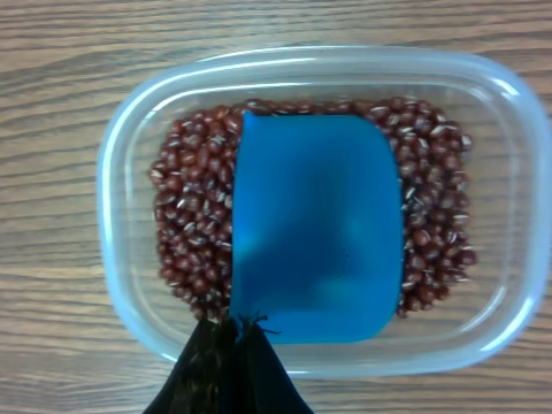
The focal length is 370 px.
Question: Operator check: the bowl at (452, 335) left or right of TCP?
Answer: right

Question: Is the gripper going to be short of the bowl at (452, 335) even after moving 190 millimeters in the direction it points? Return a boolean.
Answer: false

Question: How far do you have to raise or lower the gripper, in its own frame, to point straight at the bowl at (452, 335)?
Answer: down: 81 millimeters

